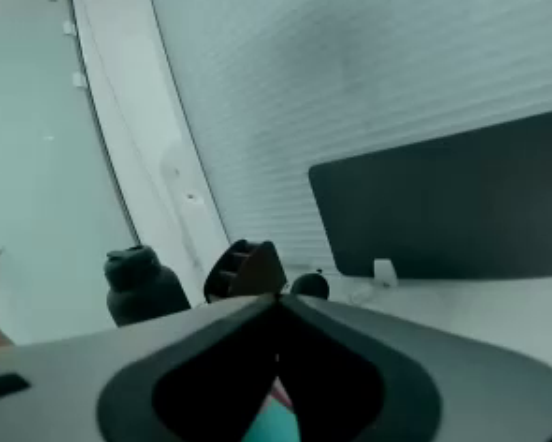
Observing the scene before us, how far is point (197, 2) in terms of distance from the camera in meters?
0.547

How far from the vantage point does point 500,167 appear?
12.66 inches

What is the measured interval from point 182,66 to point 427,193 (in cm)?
67.6

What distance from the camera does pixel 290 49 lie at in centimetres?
47.1

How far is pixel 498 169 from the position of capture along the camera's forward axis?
0.324m

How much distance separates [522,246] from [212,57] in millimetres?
724

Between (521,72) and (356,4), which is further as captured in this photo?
(356,4)

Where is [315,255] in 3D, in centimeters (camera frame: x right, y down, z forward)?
(9.0, 8.1, 65.7)

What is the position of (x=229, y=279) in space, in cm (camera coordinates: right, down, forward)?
(-9.6, 12.4, 59.2)

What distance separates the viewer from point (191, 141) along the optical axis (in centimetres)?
75.4

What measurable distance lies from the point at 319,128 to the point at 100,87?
133.7 cm

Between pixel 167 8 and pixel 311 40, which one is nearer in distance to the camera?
pixel 311 40

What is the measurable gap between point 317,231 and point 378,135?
25.4 cm

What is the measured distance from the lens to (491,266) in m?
0.390

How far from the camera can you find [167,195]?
4.535 ft

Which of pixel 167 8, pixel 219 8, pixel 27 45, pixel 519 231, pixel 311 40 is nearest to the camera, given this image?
pixel 519 231

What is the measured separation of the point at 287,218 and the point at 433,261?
328mm

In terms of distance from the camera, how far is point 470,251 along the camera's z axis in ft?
1.315

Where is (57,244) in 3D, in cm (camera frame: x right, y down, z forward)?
(-113.7, 17.0, 128.5)

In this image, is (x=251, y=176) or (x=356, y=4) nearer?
(x=356, y=4)

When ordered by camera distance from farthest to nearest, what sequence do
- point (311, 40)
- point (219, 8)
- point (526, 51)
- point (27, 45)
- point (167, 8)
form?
point (27, 45), point (167, 8), point (219, 8), point (311, 40), point (526, 51)

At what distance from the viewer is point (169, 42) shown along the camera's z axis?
66.3 centimetres

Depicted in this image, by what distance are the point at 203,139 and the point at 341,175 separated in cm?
42.9
